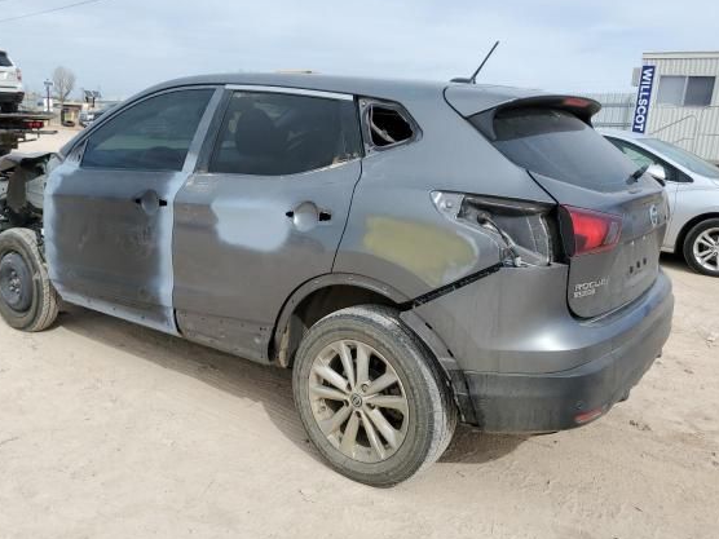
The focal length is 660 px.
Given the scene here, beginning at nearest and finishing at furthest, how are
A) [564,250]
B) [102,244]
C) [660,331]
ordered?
[564,250]
[660,331]
[102,244]

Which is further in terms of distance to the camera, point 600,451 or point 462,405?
point 600,451

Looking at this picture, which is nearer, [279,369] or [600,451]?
[600,451]

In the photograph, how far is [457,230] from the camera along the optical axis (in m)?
2.52

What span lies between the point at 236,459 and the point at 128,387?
1057 mm

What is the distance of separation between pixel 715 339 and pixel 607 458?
7.93 feet

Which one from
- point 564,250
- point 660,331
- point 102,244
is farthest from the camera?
point 102,244

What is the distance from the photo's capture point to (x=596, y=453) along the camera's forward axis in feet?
10.9

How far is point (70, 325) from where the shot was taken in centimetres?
475

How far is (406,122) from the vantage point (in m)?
2.82

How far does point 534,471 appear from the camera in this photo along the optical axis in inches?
124

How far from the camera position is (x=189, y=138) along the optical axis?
3.44m

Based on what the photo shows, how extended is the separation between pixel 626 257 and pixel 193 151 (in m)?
2.14

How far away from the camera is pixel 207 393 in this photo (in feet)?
12.4

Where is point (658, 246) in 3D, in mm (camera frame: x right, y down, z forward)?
(1457, -114, 3222)

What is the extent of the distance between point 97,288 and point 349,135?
190 centimetres

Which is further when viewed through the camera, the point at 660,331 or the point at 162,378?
the point at 162,378

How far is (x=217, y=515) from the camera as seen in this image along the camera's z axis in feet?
8.88

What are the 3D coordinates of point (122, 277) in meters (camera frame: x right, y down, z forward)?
(-1.33, 0.04, 3.69)

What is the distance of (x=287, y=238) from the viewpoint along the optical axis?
2.95m

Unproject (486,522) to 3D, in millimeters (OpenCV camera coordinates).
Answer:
(524, 1043, 2745)

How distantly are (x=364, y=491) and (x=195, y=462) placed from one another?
0.80 m

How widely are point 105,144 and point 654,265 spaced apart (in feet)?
10.3
